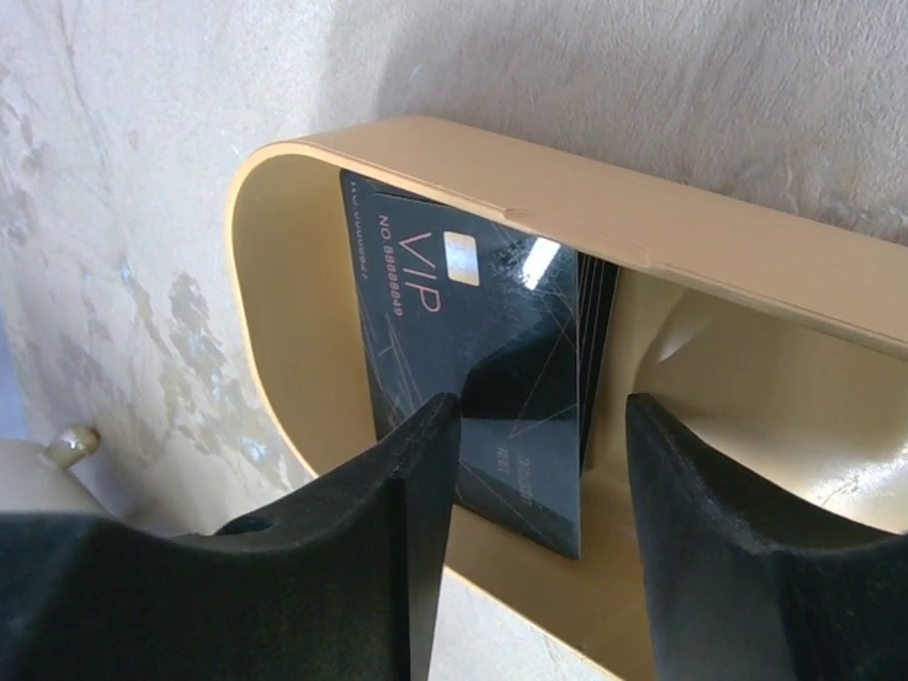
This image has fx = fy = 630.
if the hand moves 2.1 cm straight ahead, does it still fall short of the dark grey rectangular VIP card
No
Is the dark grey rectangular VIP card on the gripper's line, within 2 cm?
No
